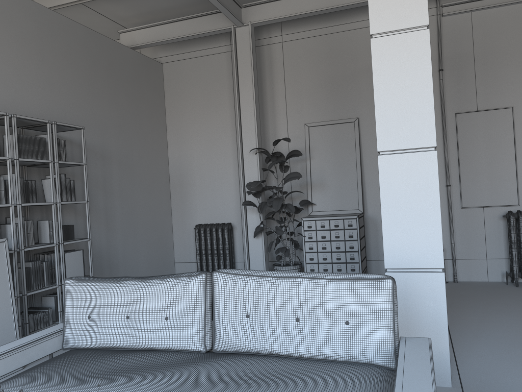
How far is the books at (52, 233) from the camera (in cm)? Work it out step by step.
Opposite edges: (52, 220), (52, 242)
Real span ~ 23.8 cm
Span in the image = 242 - 220 = 22 px
Focal length ~ 450 px
Depth = focal length * real span / span in the image = 450 * 23.8 / 22 = 486.8 cm
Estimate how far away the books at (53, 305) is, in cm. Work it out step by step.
Opposite edges: (52, 294), (53, 322)
Real span ~ 29.4 cm
Span in the image = sqrt((53 - 52)**2 + (322 - 294)**2) = 28 px
Depth = focal length * real span / span in the image = 450 * 29.4 / 28 = 472.5 cm
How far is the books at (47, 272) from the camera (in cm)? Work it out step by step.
Opposite edges: (46, 261), (47, 286)
Real span ~ 25.7 cm
Span in the image = sqrt((47 - 46)**2 + (286 - 261)**2) = 25 px
Depth = focal length * real span / span in the image = 450 * 25.7 / 25 = 462.6 cm
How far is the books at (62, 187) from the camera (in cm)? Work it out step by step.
Opposite edges: (49, 175), (66, 201)
Real span ~ 33.8 cm
Span in the image = sqrt((66 - 49)**2 + (201 - 175)**2) = 31 px
Depth = focal length * real span / span in the image = 450 * 33.8 / 31 = 490.6 cm
